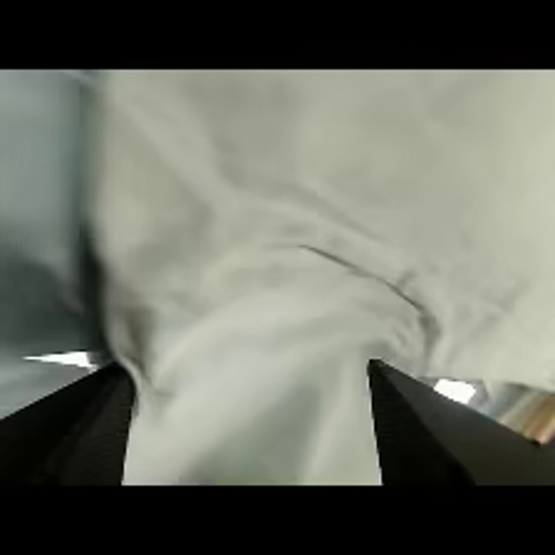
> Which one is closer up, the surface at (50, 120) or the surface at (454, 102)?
The surface at (50, 120).
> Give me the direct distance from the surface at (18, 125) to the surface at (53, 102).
Around 8 millimeters.
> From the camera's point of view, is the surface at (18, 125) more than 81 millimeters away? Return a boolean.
True
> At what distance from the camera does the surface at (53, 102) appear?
Around 124 millimeters.
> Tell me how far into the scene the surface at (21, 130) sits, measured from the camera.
Around 123 millimeters.
